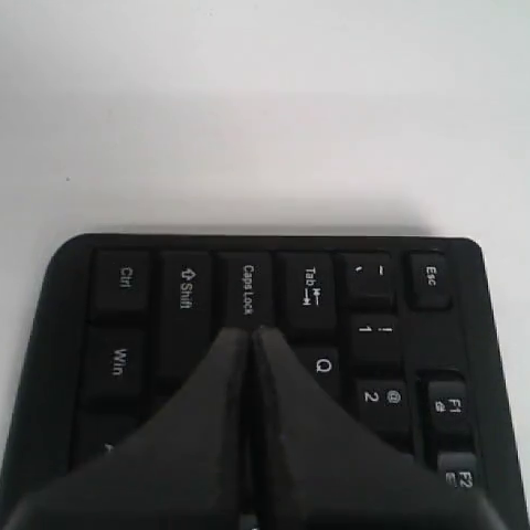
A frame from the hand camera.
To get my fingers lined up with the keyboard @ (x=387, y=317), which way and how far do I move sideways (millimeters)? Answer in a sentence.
With respect to the gripper tips, the lateral displacement of the keyboard @ (x=387, y=317) is 43 millimeters to the right.
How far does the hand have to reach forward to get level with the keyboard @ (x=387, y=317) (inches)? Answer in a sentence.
In the gripper's forward direction, the gap from the tips to the keyboard @ (x=387, y=317) measures 2 inches.
